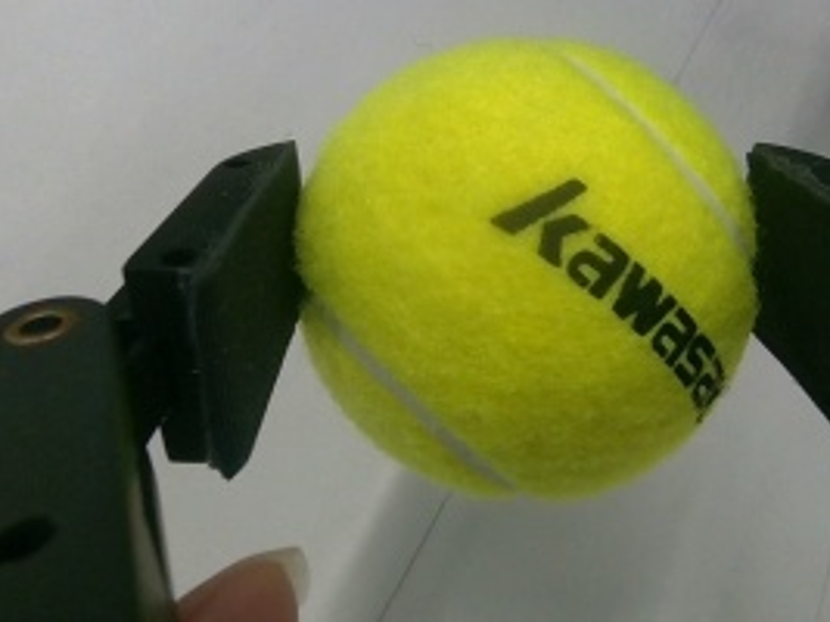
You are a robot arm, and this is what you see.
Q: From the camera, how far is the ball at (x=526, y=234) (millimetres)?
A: 66mm or so.
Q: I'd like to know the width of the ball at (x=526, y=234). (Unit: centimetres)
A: I'd say 5.3cm.
